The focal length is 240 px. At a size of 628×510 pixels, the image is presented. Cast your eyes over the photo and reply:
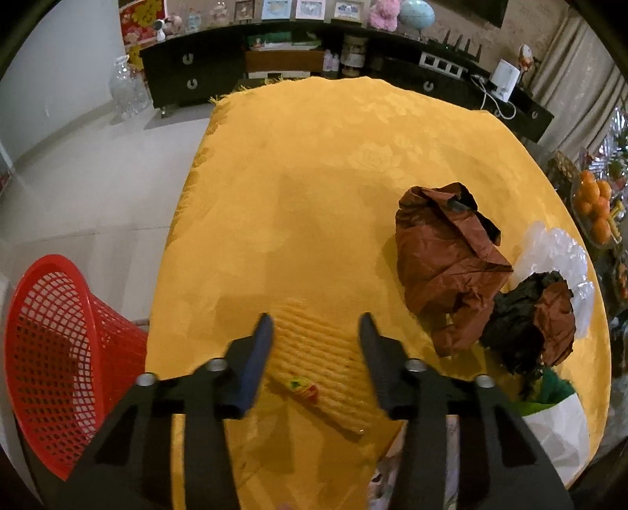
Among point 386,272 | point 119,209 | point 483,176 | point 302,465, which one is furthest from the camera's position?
point 119,209

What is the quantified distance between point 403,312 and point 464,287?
4.5 cm

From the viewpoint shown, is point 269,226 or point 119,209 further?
point 119,209

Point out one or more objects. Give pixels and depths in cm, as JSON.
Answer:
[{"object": "yellow wrapper", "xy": [320, 363], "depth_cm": 11.7}]

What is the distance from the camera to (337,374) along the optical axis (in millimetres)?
115

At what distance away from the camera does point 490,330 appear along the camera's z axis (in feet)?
0.360

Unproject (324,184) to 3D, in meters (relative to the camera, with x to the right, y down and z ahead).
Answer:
(0.008, -0.061, 0.188)

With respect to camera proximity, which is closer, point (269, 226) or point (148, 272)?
point (269, 226)

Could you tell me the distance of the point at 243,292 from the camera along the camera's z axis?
142mm

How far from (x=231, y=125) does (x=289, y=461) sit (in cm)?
29.5

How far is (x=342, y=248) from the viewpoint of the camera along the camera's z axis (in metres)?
0.162

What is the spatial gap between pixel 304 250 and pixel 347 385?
88 mm

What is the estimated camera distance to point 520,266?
6.50 inches

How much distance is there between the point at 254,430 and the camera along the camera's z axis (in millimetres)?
103

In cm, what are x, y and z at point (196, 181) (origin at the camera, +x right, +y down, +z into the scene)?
(-10.1, -6.8, 18.3)

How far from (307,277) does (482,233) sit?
0.105 meters

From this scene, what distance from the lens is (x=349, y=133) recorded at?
0.752 ft

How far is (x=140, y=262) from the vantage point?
1.794ft
